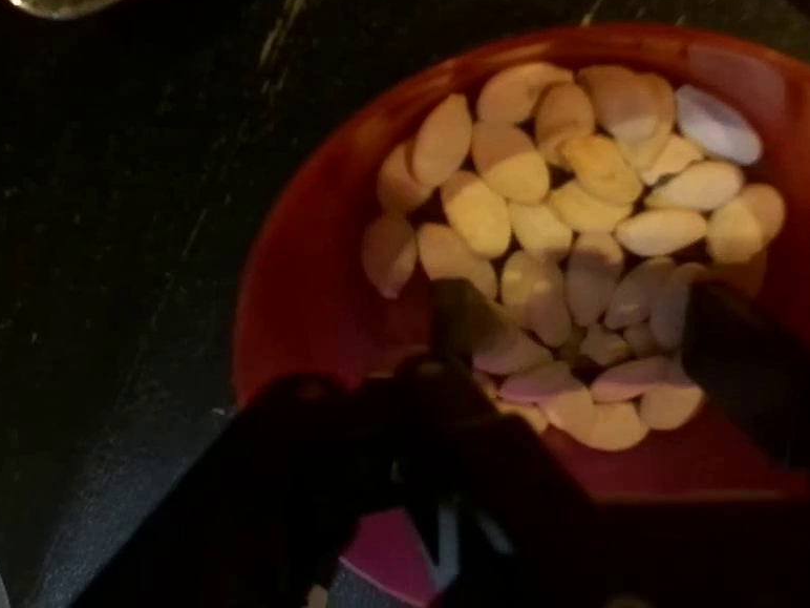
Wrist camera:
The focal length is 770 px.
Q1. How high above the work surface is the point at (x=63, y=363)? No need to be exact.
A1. It's 0 cm up.

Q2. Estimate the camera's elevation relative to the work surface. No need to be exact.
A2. The camera is at 16 cm.

